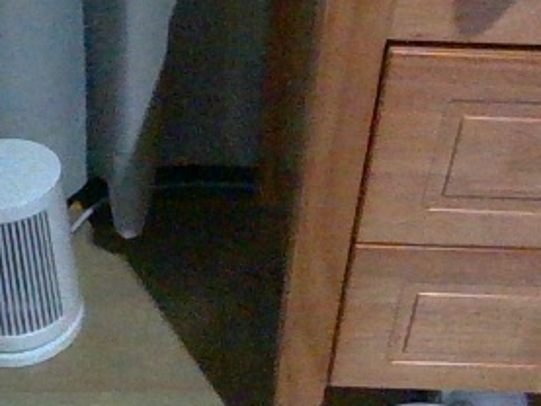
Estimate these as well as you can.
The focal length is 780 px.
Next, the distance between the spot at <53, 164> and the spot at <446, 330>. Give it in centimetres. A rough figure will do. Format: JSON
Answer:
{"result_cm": 40}
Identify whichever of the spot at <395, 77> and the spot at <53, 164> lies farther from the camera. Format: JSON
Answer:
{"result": "spot at <53, 164>"}
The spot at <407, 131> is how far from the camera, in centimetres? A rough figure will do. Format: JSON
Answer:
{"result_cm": 47}
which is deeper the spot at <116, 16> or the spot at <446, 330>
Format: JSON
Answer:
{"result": "spot at <116, 16>"}
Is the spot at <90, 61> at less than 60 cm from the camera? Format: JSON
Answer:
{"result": false}
